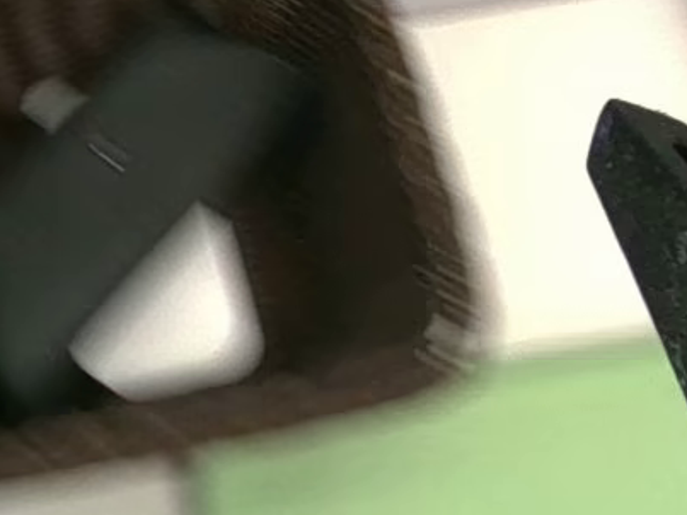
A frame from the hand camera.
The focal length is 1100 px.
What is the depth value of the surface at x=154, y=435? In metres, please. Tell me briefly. Somewhere near 0.335 m.
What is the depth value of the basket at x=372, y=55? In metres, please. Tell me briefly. Somewhere near 0.396 m.
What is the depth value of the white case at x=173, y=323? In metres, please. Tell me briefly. Somewhere near 0.436 m.
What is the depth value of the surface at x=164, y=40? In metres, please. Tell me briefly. Somewhere near 0.405 m.
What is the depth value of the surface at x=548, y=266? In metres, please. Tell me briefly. Somewhere near 0.487 m.
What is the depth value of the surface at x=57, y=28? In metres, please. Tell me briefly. Somewhere near 0.422 m.
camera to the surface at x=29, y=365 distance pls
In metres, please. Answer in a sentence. The surface at x=29, y=365 sits about 0.356 m away.
